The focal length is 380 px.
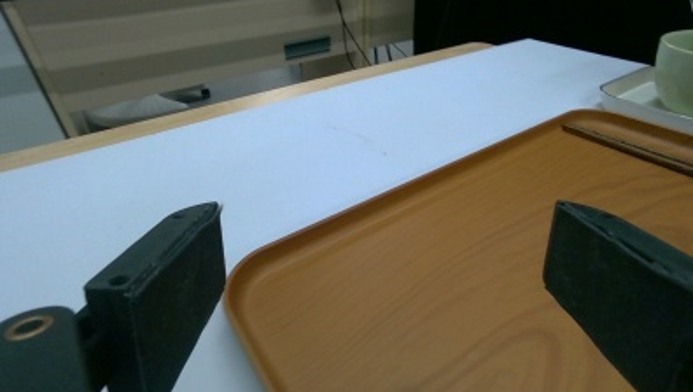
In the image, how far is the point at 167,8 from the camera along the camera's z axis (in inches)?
46.15

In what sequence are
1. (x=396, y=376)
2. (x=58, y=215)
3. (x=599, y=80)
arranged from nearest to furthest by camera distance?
(x=396, y=376) < (x=58, y=215) < (x=599, y=80)

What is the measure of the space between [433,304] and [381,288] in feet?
0.090

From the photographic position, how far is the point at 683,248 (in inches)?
8.71

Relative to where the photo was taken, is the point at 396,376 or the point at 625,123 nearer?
the point at 396,376

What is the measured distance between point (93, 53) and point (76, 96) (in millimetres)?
150

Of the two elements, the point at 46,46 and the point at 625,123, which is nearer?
the point at 625,123

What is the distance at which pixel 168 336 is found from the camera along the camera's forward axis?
7.0 cm

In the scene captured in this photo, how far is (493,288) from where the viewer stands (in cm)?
20.1

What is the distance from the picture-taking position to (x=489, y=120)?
1.247 feet

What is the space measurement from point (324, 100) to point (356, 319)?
0.299 m

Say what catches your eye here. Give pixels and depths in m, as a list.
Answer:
- wooden tray [461, 277]: 0.208 m

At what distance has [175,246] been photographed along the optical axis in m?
0.075

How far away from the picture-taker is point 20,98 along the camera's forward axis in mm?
1055

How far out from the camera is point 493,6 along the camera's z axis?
128.8 cm

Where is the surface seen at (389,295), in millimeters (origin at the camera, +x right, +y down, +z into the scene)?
(22, 52, 200)

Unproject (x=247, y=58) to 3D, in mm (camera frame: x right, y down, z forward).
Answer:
(-367, -510, 1397)

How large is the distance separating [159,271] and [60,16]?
53.11 inches
